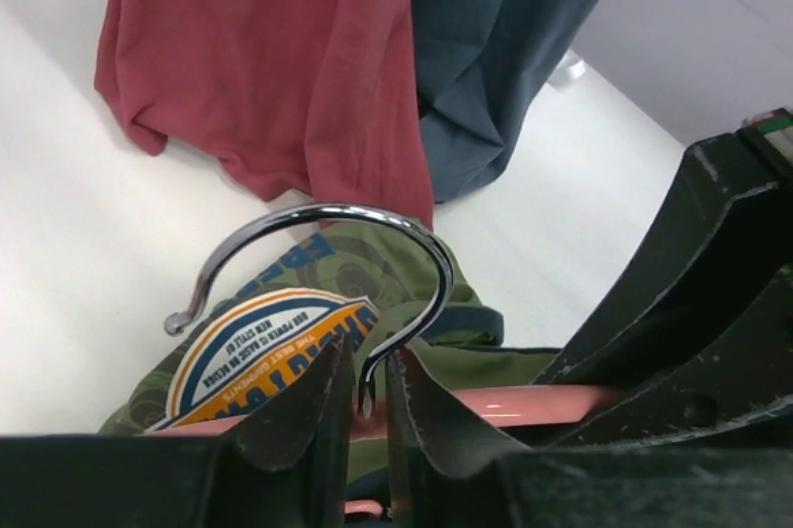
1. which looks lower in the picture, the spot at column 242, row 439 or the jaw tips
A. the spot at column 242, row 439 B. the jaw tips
A.
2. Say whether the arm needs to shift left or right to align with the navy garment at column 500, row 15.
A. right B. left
A.
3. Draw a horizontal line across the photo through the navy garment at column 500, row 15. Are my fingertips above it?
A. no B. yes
A.
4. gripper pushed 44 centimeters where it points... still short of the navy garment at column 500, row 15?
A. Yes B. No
B.
